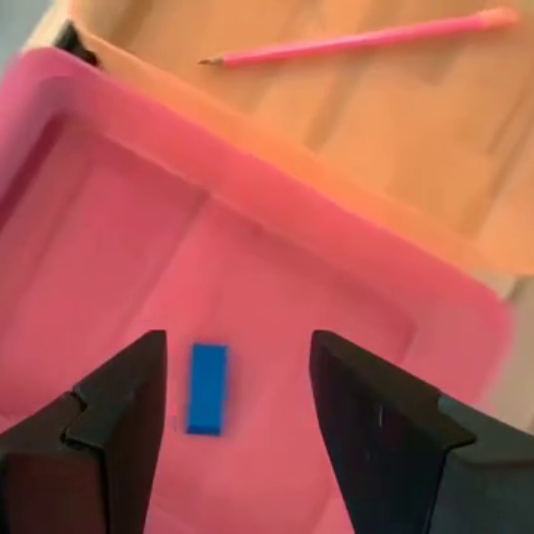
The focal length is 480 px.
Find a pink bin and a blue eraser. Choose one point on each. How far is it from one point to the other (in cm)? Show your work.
Pink bin: pixel (97, 251), depth ≈ 27.5 cm
Blue eraser: pixel (206, 389), depth ≈ 25.9 cm
Difference in the image plane ≈ 9.8 cm
Depth difference = 27.5 − 25.9 = 1.6 cm
Total distance = √(difference in the image plane² + depth difference²) = √(9.8² + 1.6²) = 9.9 cm
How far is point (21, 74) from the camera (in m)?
0.221
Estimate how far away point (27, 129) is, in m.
0.252
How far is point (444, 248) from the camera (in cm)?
20.9
